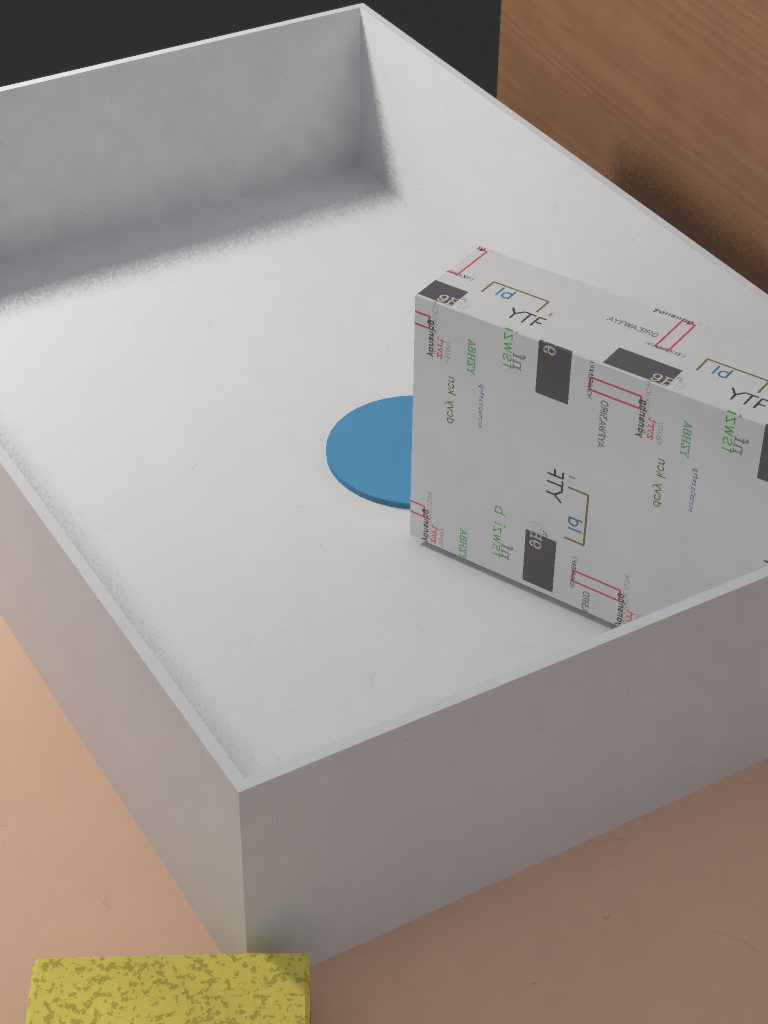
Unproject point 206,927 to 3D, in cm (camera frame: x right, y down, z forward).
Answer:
(-7.6, 17.7, 83.4)

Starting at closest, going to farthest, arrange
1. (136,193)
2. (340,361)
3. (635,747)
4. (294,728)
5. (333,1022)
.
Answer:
(333,1022), (635,747), (294,728), (340,361), (136,193)

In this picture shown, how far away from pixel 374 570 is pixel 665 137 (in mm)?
481

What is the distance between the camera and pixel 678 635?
0.826 m

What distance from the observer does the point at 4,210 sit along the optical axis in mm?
1240

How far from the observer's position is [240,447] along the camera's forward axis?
110.4cm

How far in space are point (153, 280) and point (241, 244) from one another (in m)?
0.070

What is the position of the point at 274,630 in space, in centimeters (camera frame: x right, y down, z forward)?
(-5.5, 6.0, 98.2)

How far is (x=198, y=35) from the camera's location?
3.141 meters

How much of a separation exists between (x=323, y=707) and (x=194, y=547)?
0.140 meters

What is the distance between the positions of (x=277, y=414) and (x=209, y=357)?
2.88 inches

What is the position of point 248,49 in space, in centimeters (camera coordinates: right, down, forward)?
(-8.8, -30.0, 126.8)

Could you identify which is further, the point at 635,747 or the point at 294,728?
the point at 294,728

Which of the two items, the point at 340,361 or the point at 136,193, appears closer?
the point at 340,361

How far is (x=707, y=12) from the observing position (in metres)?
1.261

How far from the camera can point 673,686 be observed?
2.774 ft

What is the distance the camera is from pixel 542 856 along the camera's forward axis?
2.839ft

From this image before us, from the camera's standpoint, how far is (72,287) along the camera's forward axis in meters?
1.237

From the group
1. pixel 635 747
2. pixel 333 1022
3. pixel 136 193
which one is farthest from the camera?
pixel 136 193

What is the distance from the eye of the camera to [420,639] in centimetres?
97.8

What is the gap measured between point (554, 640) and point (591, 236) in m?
0.277

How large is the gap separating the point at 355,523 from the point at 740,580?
0.275 meters
